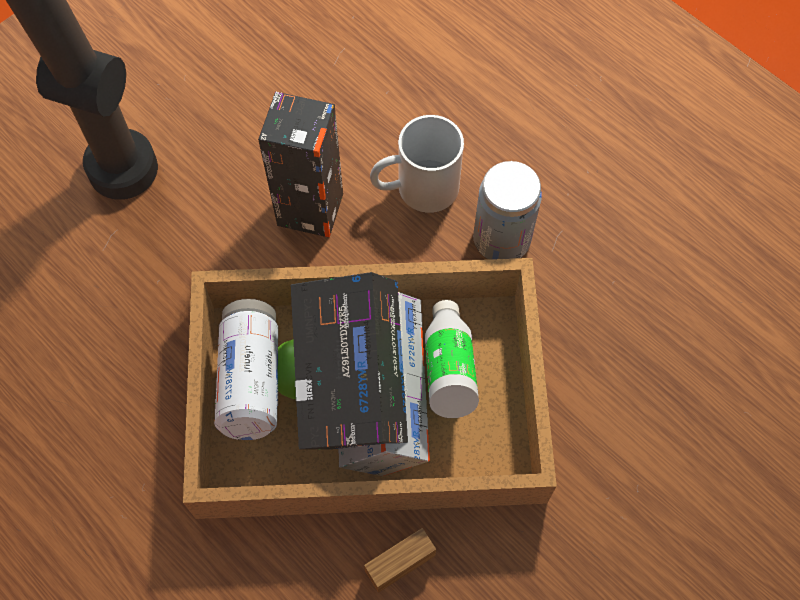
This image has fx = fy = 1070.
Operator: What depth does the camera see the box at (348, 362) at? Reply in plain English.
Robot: I'd estimate 1.082 m.
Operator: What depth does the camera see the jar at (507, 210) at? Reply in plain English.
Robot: I'd estimate 1.167 m.
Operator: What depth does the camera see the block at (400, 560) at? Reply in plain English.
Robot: I'd estimate 1.103 m.
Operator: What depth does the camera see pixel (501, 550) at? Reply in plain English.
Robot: I'd estimate 1.144 m.
